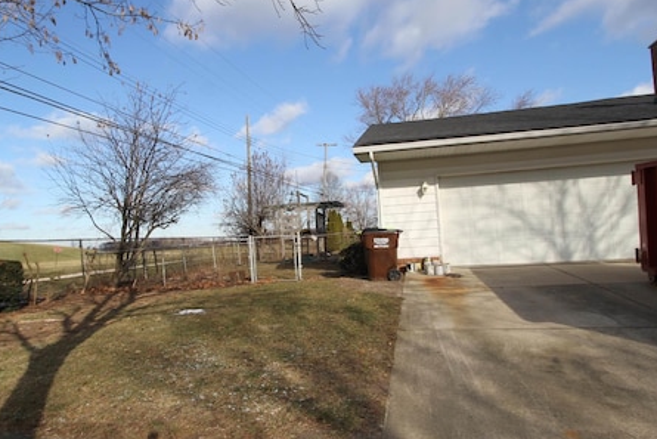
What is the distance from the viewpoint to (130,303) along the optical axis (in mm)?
10588

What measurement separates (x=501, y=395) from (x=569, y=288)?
16.4ft

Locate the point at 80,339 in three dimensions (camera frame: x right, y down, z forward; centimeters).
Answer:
(-361, 174, 698)

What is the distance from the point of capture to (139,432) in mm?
3737

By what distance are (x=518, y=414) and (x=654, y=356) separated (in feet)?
6.57

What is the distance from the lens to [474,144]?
1114 cm

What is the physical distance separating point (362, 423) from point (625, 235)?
10617 millimetres

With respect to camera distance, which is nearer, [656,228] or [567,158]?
[656,228]

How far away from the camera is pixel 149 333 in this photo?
7016mm

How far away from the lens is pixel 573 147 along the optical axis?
1186 cm

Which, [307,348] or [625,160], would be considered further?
[625,160]

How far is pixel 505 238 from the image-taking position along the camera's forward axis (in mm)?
12229

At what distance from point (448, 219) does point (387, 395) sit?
872 centimetres

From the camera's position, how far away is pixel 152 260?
15.5m

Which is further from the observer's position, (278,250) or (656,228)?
(278,250)

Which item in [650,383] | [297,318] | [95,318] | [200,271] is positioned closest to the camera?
[650,383]

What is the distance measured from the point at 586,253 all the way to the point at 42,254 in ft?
56.5

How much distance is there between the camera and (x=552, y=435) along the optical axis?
3.40 m

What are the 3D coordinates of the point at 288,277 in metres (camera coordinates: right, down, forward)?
(-1.17, 1.67, 14.18)

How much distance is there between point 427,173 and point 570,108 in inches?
180

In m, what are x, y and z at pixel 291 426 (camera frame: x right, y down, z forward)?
(-0.28, 1.55, 3.68)

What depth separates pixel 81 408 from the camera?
168 inches

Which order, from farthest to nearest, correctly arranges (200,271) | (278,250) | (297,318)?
(278,250)
(200,271)
(297,318)
